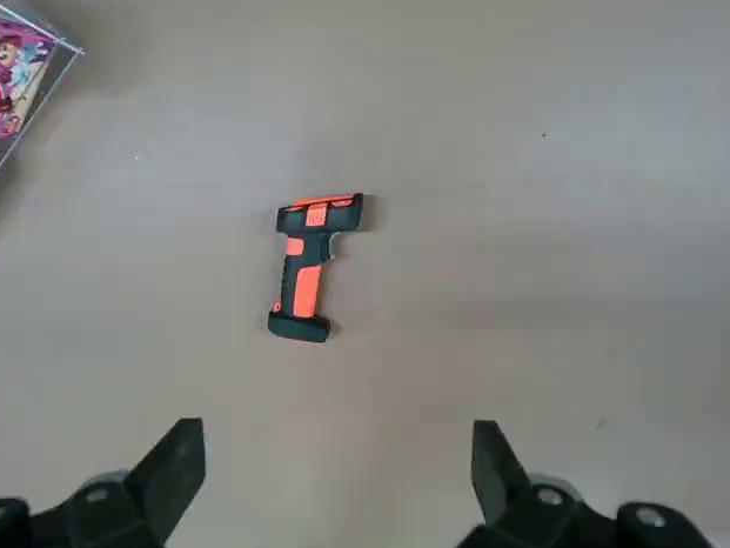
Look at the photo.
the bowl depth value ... no bowl in view
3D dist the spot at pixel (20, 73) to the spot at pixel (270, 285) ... 37 centimetres
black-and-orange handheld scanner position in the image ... (309, 265)
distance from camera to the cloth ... cloth not visible
